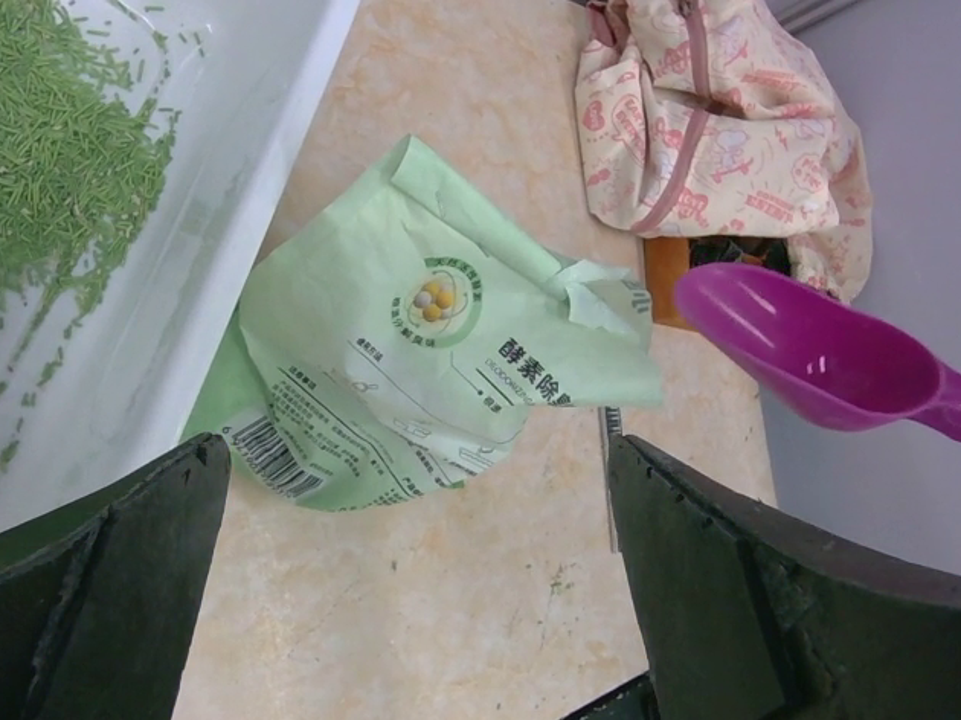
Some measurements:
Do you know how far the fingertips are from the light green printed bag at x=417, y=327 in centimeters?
18.4 centimetres
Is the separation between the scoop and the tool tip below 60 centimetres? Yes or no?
yes
